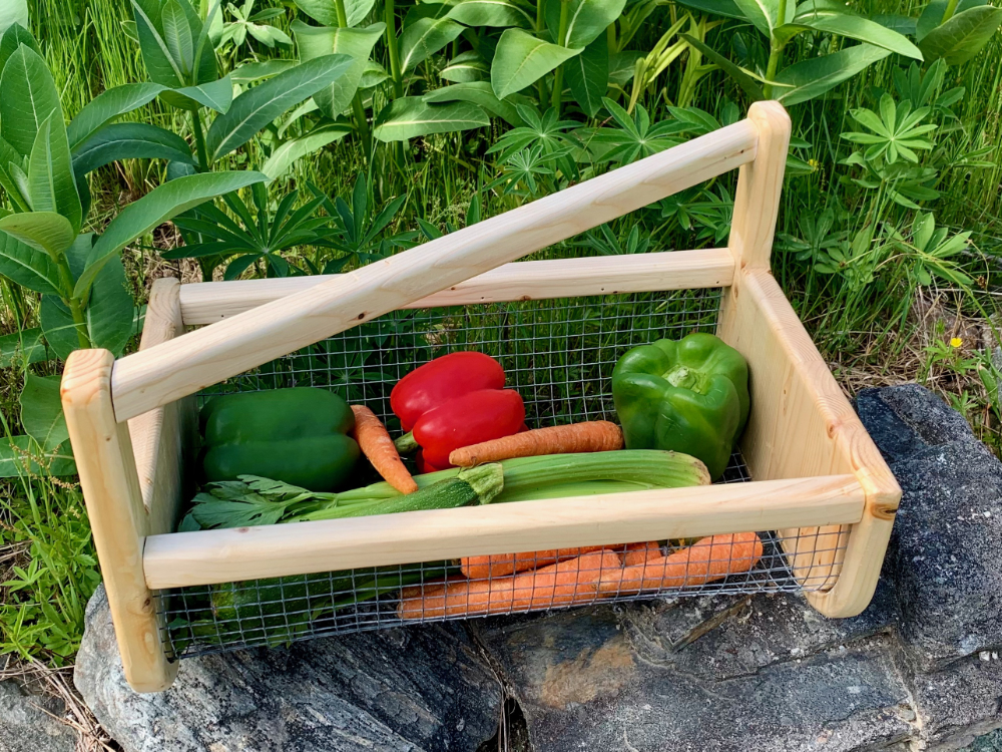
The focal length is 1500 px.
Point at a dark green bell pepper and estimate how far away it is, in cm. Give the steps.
Position in the image: (280, 437)
Edge pixels: (203, 433), (358, 445)
Apparent size = sqrt((358 - 203)^2 + (445 - 433)^2) = 155 px
Physical size: about 10.8 cm
Distance = focal length * physical size / apparent size = 1500 * 10.8 / 155 = 104.5 cm
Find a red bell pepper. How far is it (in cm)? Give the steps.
Position in the image: (443, 384)
Edge pixels: (390, 406), (496, 361)
Apparent size = sqrt((496 - 390)^2 + (406 - 361)^2) = 115 px
Physical size: about 8.5 cm
Distance = focal length * physical size / apparent size = 1500 * 8.5 / 115 = 110.9 cm
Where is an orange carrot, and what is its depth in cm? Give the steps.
Position in the image: (511, 590)
Edge pixels: (397, 610), (619, 570)
Apparent size = sqrt((619 - 397)^2 + (610 - 570)^2) = 226 px
Physical size: about 15.0 cm
Distance = focal length * physical size / apparent size = 1500 * 15.0 / 226 = 99.6 cm
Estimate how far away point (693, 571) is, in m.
1.011
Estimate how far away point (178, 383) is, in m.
0.839
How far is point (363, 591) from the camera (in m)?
0.971
